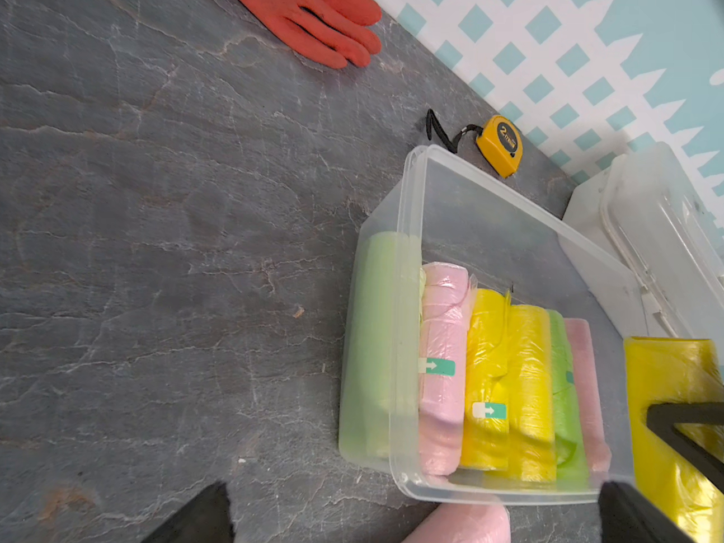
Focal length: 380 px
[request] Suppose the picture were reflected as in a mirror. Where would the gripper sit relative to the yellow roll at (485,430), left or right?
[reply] right
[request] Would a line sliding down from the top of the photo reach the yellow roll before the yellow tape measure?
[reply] no
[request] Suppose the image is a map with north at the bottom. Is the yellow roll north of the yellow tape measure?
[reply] yes
